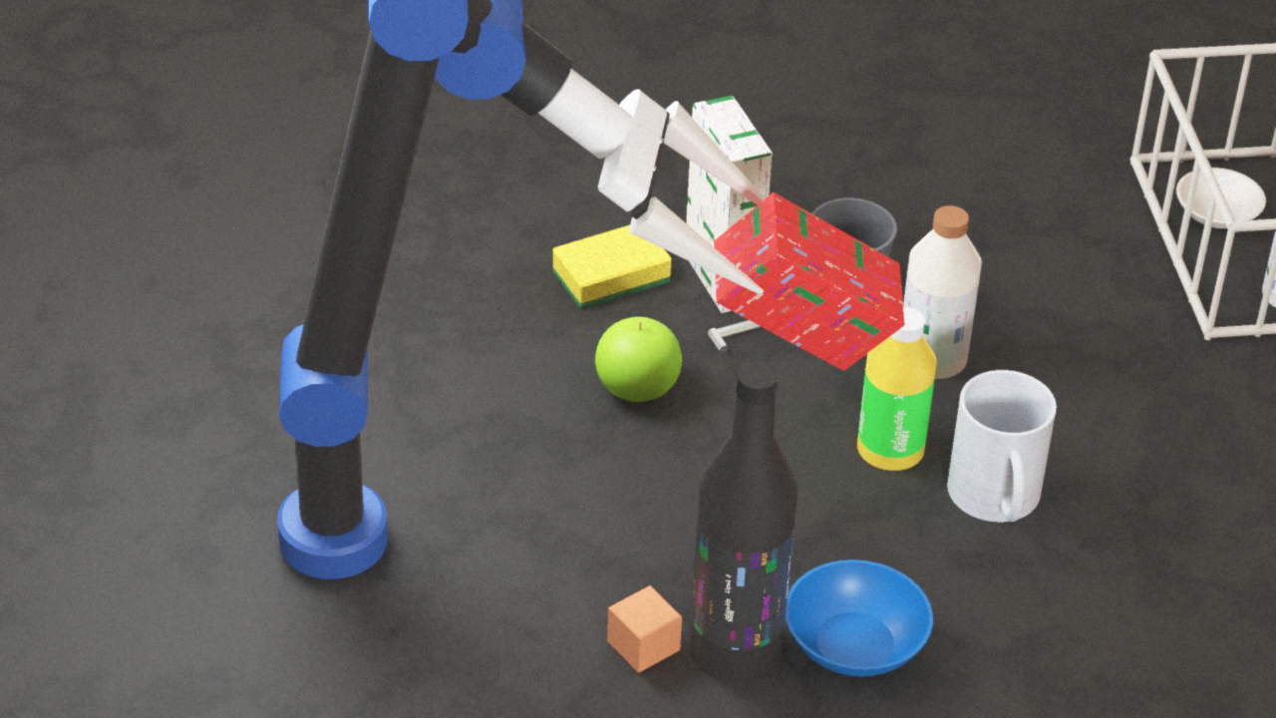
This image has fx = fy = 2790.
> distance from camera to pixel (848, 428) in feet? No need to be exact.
8 feet.
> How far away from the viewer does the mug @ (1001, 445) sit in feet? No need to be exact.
8 feet.
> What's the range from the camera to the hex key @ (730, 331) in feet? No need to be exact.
8 feet.
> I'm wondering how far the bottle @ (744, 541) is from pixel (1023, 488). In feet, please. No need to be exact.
1 foot.
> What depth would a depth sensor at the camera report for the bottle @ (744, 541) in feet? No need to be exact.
7 feet.
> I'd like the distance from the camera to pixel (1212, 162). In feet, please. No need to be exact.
9 feet.
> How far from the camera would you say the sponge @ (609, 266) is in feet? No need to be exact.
8 feet.
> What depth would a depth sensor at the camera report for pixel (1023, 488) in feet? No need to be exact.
8 feet.
